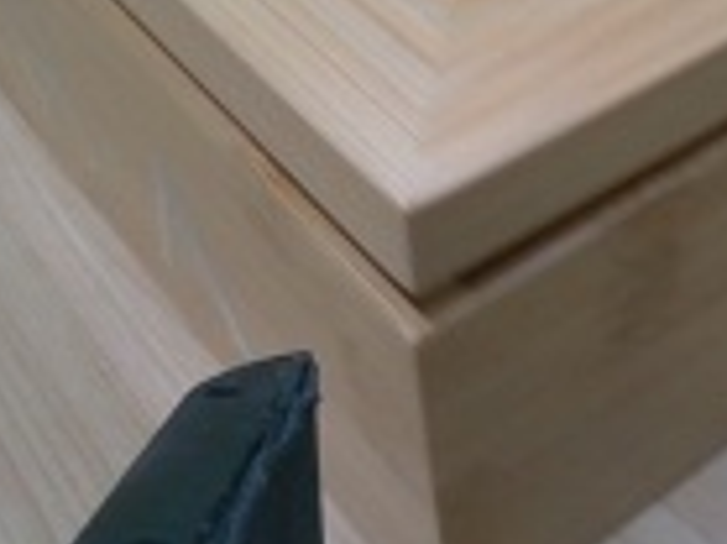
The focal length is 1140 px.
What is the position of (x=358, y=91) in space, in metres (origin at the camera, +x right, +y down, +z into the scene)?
(0.000, -0.017, 0.112)

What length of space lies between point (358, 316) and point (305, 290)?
0.014m

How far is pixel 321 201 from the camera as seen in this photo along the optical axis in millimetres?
116

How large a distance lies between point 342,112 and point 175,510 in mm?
48

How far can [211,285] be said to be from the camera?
0.577 feet

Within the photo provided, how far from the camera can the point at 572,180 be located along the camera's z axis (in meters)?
0.110

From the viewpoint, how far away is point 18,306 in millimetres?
219

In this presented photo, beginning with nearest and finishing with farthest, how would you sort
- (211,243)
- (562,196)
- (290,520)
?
1. (290,520)
2. (562,196)
3. (211,243)

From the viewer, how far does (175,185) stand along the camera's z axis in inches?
6.42

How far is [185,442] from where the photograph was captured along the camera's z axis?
0.085 m

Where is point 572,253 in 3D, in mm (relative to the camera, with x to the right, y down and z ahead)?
(22, -2, 116)

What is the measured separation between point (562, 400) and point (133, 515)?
0.070m

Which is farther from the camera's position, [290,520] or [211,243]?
[211,243]

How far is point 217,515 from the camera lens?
2.96 inches

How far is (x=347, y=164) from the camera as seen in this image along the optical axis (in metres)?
0.107

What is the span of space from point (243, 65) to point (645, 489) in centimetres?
9.1

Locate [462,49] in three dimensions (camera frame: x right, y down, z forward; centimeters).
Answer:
(1.0, -2.2, 11.4)

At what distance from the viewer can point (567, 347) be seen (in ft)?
0.416

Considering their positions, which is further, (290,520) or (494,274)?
(494,274)

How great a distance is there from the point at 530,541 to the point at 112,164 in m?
0.093

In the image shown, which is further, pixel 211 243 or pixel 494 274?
pixel 211 243

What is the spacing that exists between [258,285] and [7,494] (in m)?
0.069

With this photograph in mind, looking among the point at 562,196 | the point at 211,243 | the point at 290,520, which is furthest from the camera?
the point at 211,243
